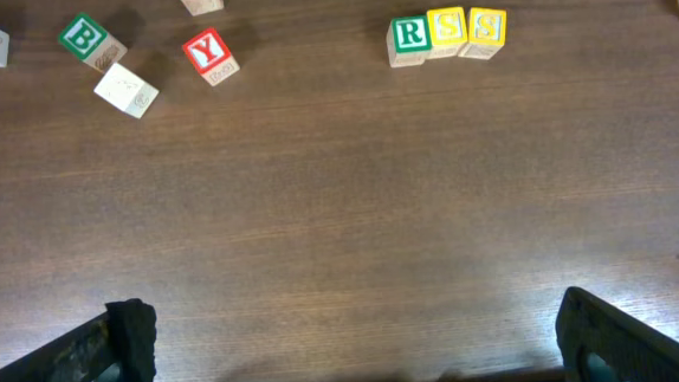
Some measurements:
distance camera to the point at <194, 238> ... 331 mm
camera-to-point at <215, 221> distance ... 332 mm
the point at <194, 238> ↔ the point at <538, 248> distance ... 299 mm
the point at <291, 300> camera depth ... 330 mm
